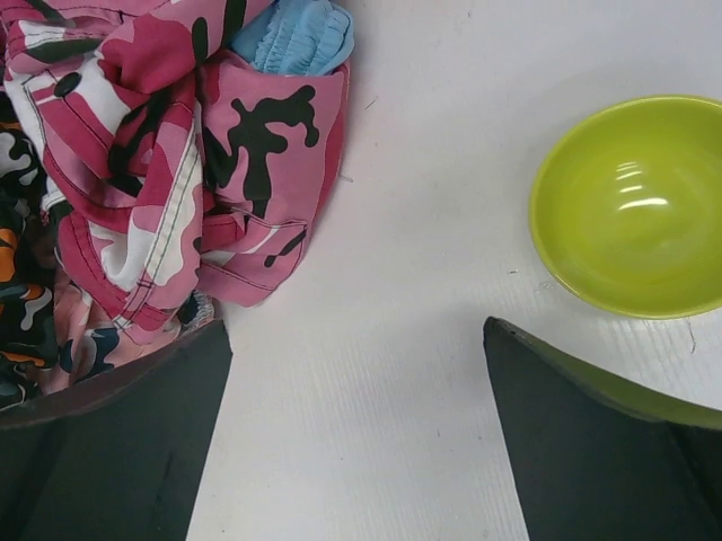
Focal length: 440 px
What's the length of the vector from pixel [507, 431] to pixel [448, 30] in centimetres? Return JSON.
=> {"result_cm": 30.6}
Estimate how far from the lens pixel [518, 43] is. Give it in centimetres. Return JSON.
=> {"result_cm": 30.4}
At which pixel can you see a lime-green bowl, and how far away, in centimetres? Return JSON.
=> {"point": [633, 203], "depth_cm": 24.7}
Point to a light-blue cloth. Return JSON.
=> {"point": [296, 34]}
